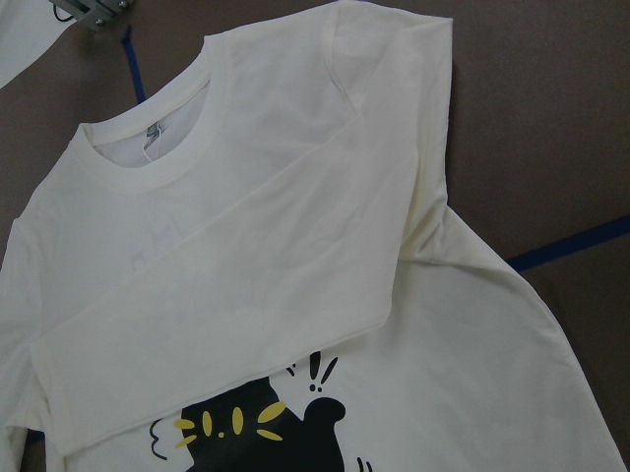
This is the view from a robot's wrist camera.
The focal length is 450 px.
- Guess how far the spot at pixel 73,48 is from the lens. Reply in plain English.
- The distance from the camera to the spot at pixel 73,48 comes out to 495 mm.
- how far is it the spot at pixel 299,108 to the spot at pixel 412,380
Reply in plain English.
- The spot at pixel 412,380 lies at a distance from the spot at pixel 299,108 of about 225 mm.
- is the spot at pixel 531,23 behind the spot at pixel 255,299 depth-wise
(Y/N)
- N
